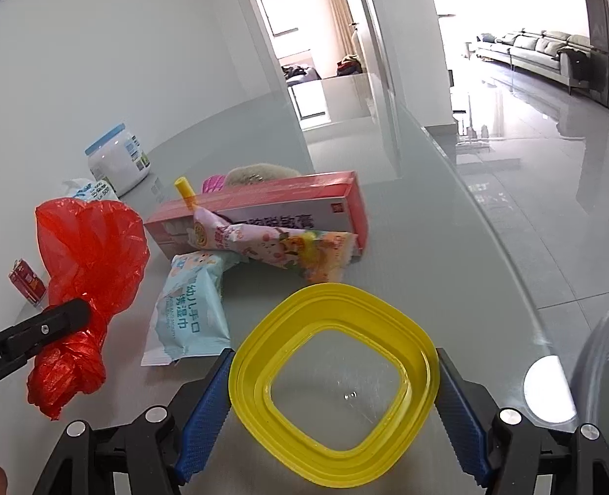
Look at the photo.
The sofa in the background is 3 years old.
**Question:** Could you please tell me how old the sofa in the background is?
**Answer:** The sofa in the background is 3 years old.

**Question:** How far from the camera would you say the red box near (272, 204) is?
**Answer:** It's 0.204 m away.

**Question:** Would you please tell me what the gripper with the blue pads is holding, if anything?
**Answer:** A yellow, rounded-square ring or lid.

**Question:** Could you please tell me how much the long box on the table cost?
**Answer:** Sorry, the photo doesn't show its price.

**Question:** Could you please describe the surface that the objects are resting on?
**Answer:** They are resting on a smooth, shiny, greyish tabletop.

